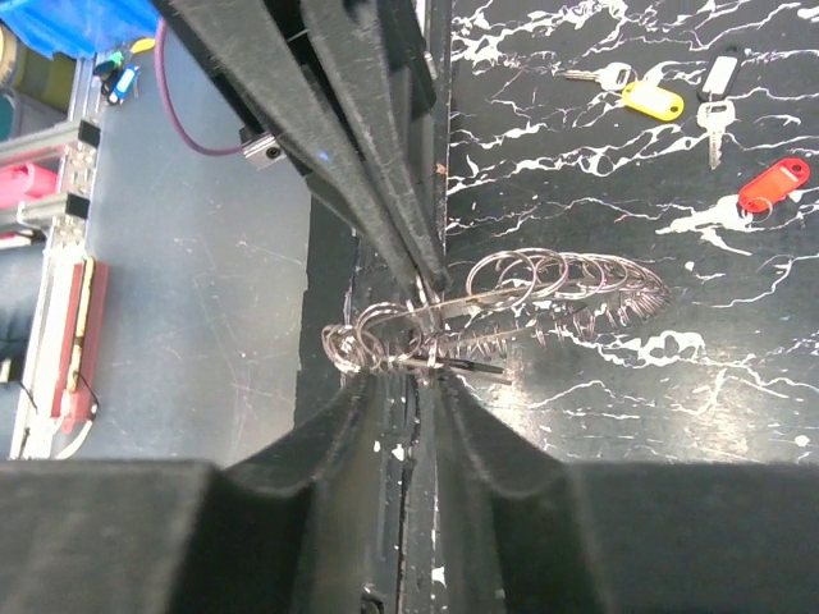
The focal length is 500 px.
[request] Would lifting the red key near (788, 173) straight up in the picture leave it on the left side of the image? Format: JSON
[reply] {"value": "no"}
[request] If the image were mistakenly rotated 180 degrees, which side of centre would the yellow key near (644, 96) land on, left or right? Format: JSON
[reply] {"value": "left"}
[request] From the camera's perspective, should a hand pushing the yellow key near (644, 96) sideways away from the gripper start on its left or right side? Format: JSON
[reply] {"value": "left"}
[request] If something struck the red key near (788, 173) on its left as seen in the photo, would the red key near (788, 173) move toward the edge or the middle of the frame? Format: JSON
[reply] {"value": "the edge"}
